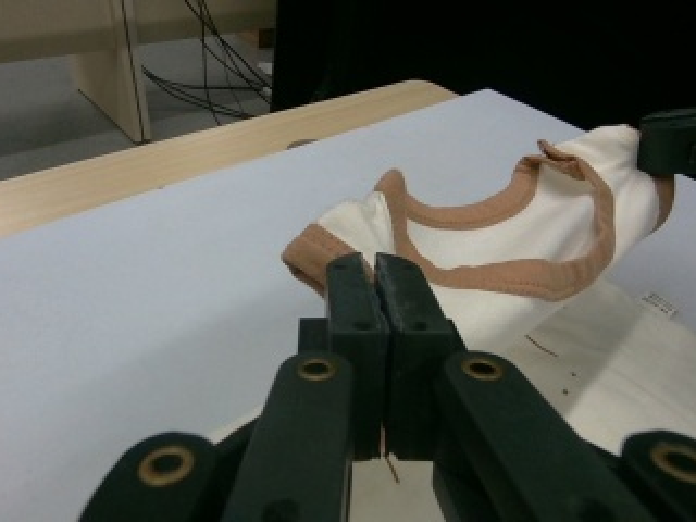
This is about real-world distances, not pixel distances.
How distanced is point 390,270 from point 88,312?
0.197 metres

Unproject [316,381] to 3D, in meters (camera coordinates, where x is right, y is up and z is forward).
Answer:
(-0.005, -0.017, 0.068)

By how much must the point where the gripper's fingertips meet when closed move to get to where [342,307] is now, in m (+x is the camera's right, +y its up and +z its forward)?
(-0.006, -0.001, -0.027)

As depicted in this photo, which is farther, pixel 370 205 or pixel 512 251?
pixel 512 251

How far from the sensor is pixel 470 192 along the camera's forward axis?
373mm

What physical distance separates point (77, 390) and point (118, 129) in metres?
1.743

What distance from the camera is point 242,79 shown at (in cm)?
209.6

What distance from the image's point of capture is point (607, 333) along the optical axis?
0.275m

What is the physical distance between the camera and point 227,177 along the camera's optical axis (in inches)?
13.66

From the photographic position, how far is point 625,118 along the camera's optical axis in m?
0.876

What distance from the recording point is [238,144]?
42.5 centimetres

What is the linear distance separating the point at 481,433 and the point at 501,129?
0.463 metres

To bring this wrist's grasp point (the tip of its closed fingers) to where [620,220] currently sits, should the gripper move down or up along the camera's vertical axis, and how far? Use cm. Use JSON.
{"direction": "up", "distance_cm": 2.5}

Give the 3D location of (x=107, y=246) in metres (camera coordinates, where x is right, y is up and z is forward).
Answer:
(-0.143, 0.008, 0.274)

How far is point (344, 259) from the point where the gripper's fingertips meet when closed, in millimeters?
10

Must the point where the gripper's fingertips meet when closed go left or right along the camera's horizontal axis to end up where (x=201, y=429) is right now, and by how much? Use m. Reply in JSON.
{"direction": "left", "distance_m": 0.068}

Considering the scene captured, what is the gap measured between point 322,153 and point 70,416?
0.884ft

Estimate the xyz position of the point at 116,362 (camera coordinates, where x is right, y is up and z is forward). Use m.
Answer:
(-0.109, -0.047, 0.216)

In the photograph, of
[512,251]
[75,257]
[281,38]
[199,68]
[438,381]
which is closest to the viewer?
[438,381]

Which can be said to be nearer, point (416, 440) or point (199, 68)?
point (416, 440)

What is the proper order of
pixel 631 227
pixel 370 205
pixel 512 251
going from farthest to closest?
1. pixel 631 227
2. pixel 512 251
3. pixel 370 205

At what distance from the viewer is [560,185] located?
0.210 metres

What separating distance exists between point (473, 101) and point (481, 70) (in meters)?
0.633

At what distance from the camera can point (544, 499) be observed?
0.157 feet

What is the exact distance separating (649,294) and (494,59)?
0.879 metres

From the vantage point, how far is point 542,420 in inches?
2.36

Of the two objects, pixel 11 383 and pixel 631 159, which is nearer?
pixel 11 383
